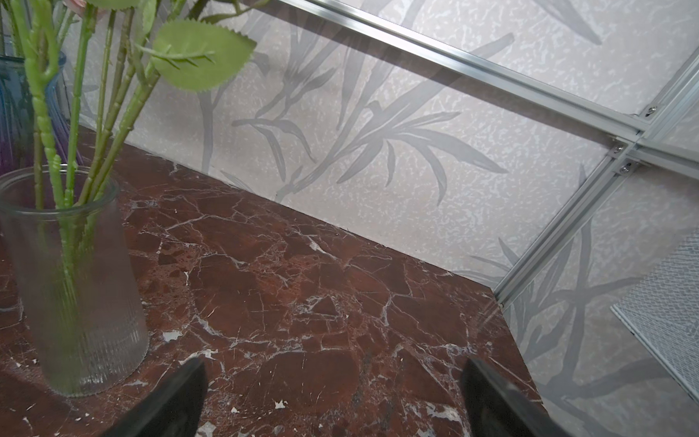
In camera coordinates, the spot at (x=477, y=433) has a depth of 8.8cm.
The depth of the spot at (x=516, y=128) is 53.9cm.
When the spot at (x=353, y=415) and the spot at (x=301, y=51) are compared by distance to the camera, the closer is the spot at (x=353, y=415).
The spot at (x=475, y=120) lies at roughly 54.2cm from the camera.
With the spot at (x=232, y=68) set to zero depth, the spot at (x=201, y=248) sits at 30.8cm.
The direct distance between the spot at (x=475, y=120) and the spot at (x=201, y=248) works out to 56.6cm.
